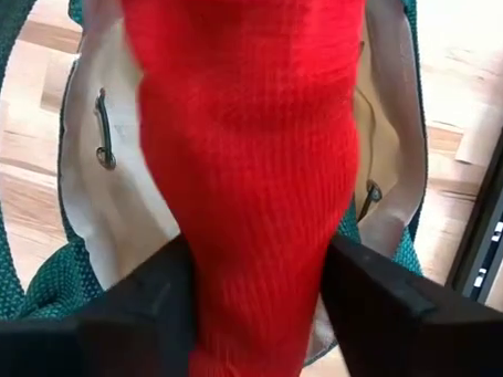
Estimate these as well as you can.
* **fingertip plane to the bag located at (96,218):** 14 mm
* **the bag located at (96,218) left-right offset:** left by 56 mm
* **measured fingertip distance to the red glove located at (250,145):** 42 mm
